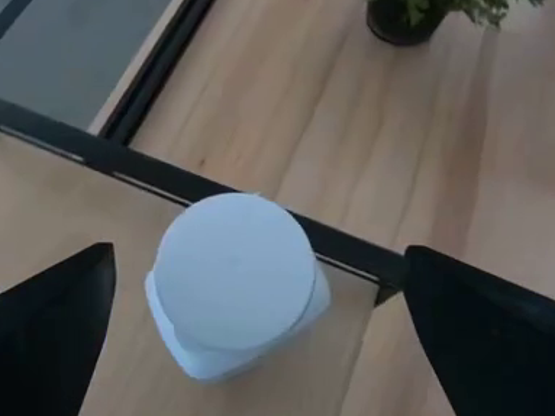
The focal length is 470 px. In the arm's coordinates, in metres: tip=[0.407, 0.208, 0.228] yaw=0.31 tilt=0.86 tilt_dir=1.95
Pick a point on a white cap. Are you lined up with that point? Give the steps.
White cap: at (234, 270)
Going straight down, the gripper lands at: (269, 271)
Offset right in the image ≈ -0.008 m
Offset up in the image ≈ 0.001 m
Image right, in the arm's axes = (cos(yaw), sin(yaw)) = (cos(0.31), sin(0.31)) = (0.952, 0.305)
Image up, in the arm's axes = (-sin(yaw), cos(yaw)) = (-0.305, 0.952)
Move = offset right * image right + offset up * image up = -0.008 * (0.952, 0.305) + 0.001 * (-0.305, 0.952) = (-0.008, -0.001) m
Goal = tip + move = (0.407, 0.208) + (-0.008, -0.001) = (0.399, 0.207) m
Length of the move = sqrt((-0.008)^2 + (-0.001)^2) = 0.008 m
Lined up (within 0.02 m)? 0.008 < 0.02, so yes
